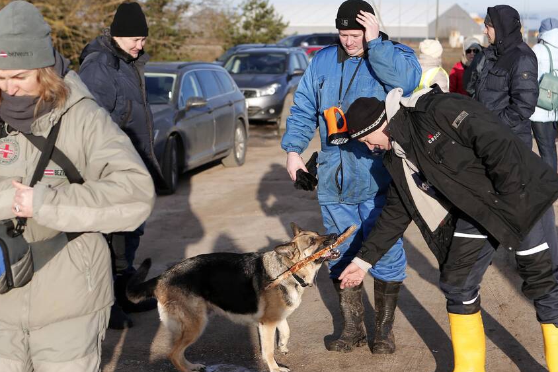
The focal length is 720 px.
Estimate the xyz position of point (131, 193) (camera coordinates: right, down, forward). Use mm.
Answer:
(-536, 26, 2627)

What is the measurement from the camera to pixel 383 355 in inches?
193

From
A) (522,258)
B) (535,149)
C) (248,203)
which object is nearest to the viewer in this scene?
(522,258)

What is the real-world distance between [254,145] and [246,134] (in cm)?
228

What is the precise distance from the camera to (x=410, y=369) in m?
4.67

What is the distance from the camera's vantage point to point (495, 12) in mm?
5970

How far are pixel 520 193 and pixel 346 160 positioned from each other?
1.40 metres

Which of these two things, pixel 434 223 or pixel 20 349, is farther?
pixel 434 223

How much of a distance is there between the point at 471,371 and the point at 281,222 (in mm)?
4502

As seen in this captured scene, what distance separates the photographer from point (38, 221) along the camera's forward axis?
99.0 inches

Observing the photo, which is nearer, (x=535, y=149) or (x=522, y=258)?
(x=522, y=258)

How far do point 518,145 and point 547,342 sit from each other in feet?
3.87

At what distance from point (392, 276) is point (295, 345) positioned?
2.99 feet

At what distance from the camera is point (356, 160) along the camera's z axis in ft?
15.7

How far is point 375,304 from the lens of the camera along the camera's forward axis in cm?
504

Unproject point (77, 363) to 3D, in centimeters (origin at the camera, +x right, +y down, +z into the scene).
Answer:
(-77, 68, 279)

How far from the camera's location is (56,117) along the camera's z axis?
8.83 ft

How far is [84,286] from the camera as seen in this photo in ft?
9.10

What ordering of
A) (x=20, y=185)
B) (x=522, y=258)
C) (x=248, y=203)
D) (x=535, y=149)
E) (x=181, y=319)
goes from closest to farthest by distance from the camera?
(x=20, y=185), (x=522, y=258), (x=181, y=319), (x=248, y=203), (x=535, y=149)

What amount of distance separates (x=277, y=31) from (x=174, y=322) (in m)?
33.9

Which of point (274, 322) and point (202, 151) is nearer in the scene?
point (274, 322)

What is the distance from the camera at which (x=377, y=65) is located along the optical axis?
4.50m

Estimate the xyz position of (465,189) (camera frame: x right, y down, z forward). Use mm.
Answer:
(978, 21, 3736)
